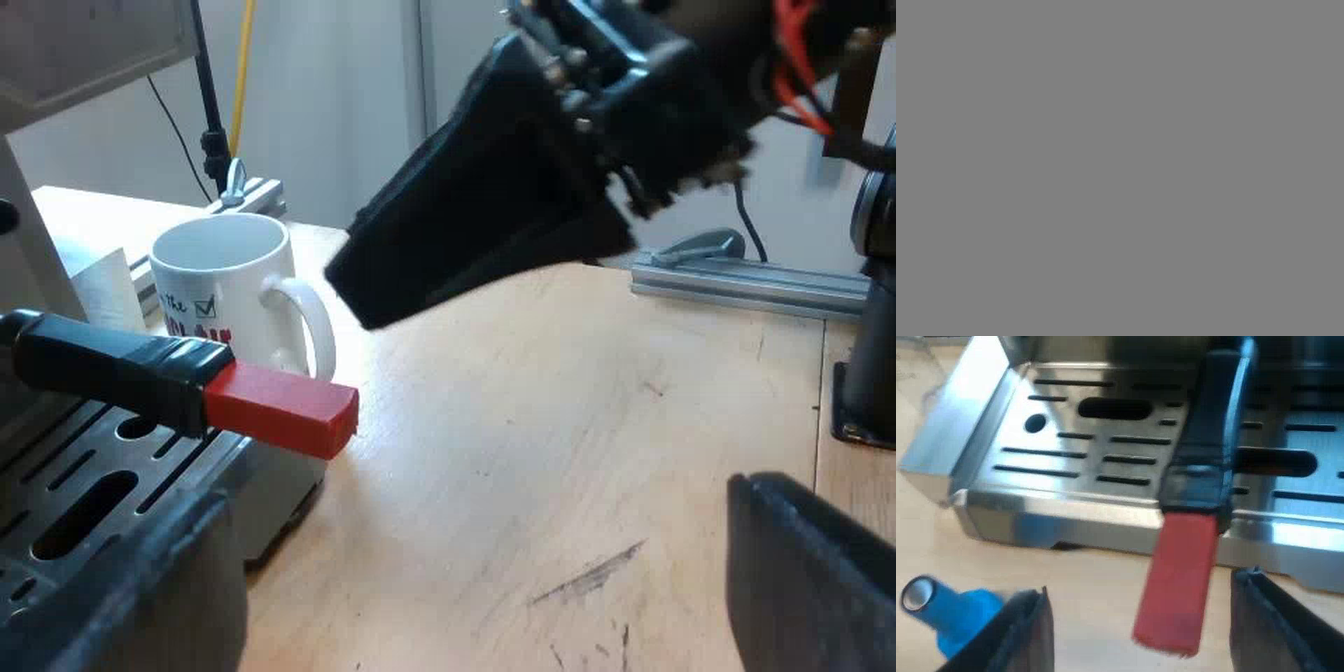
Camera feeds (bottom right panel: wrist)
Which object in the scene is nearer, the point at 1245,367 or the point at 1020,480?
the point at 1245,367

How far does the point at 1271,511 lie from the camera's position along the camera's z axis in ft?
0.92

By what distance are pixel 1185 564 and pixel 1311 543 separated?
12.5 cm

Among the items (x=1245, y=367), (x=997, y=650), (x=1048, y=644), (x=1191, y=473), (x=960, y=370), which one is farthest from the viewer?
(x=960, y=370)

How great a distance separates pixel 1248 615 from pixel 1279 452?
0.20m

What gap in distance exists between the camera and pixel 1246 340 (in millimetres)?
214

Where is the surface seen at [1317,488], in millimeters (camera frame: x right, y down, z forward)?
(109, -9, 280)

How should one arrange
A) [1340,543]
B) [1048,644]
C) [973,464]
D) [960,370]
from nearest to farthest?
1. [1048,644]
2. [1340,543]
3. [973,464]
4. [960,370]

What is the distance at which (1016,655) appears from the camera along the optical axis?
0.09 meters

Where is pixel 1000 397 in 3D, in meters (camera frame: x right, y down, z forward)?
(-0.094, -0.083, 0.400)

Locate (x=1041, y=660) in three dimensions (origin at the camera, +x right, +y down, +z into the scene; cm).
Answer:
(-1.7, 3.4, 11.3)

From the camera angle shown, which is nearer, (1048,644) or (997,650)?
(997,650)

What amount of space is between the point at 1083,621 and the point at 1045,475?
0.10 m

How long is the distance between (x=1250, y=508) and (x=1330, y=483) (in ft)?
0.14

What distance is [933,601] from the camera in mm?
299

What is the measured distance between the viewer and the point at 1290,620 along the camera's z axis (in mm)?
96

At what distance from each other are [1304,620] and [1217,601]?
0.754ft

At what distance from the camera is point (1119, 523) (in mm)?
311

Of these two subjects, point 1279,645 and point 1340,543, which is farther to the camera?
point 1340,543

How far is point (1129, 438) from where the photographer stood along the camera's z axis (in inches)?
13.33

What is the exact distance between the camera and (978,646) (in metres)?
0.09

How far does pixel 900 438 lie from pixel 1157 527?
304mm

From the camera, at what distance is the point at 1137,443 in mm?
335
